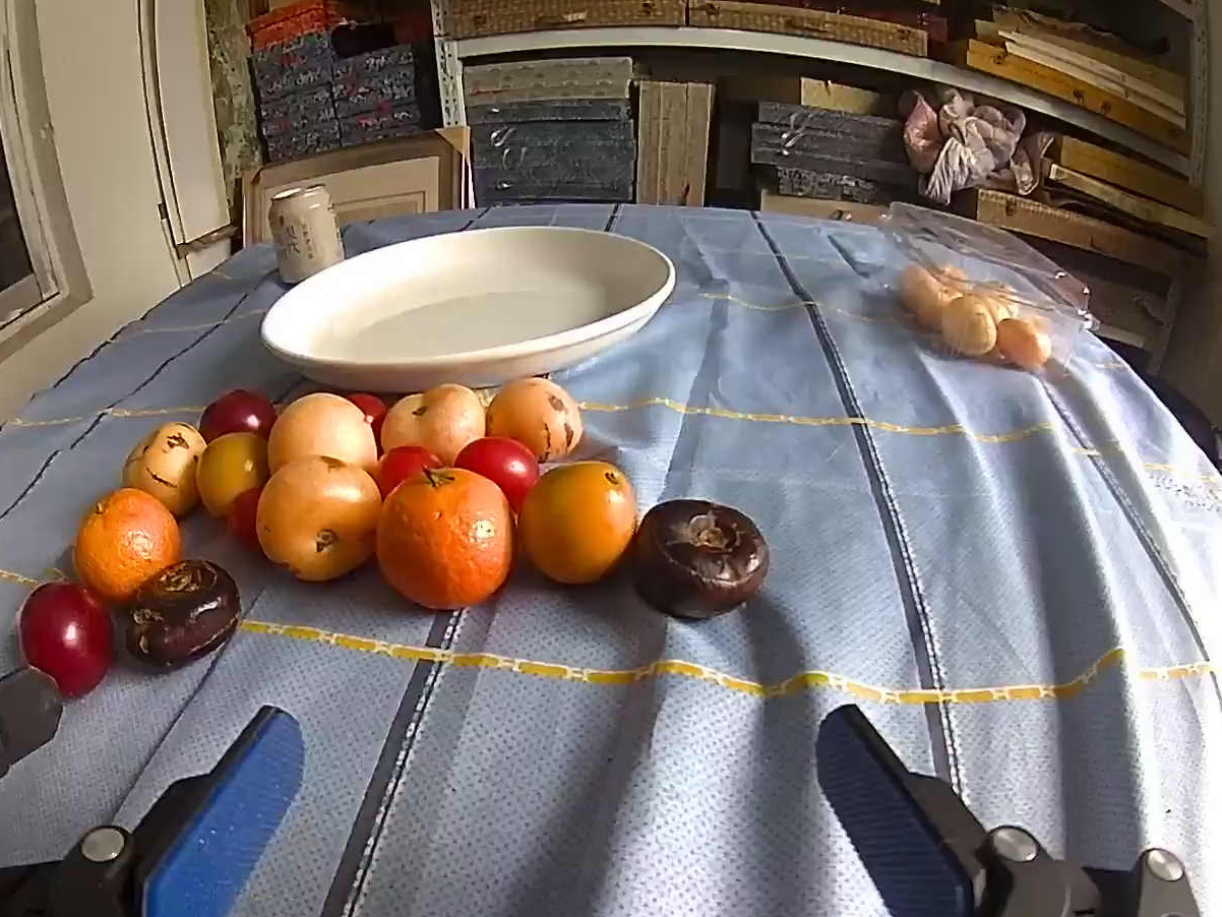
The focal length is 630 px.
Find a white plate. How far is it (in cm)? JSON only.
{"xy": [485, 307], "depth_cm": 40.0}
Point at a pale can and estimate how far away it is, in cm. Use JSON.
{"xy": [304, 229], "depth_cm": 48.2}
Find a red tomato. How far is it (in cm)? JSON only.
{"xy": [507, 463], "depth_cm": 22.1}
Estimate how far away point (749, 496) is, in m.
0.238
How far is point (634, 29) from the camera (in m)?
1.008
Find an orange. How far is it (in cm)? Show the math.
Pixel: (445, 523)
Edge pixels: (444, 469), (444, 609)
Size in the image = 609 − 469 = 140 px
Actual size ≈ 4.3 cm
Depth = focal length × actual size ÷ size in the image = 630 × 4.3 ÷ 140 = 19.4 cm
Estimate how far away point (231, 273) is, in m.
0.607
